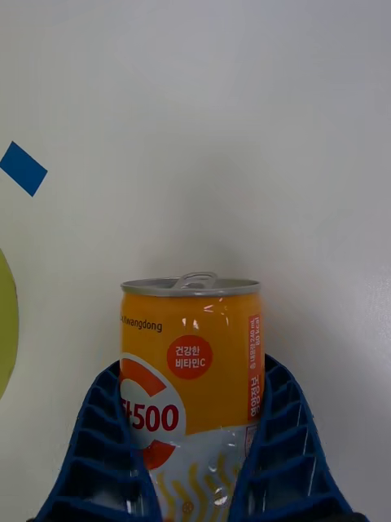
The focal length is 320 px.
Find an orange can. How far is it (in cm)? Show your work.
Position in the image: (191, 375)
Edge pixels: (121, 398), (262, 398)
Size in pixels = 262 - 121 = 141 px
Real size ≈ 4.9 cm
Distance from the camera = focal length · real size / size in pixels = 320 · 4.9 / 141 = 11.1 cm
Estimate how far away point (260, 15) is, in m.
0.15
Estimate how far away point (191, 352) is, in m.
0.10
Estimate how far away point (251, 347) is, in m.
0.11
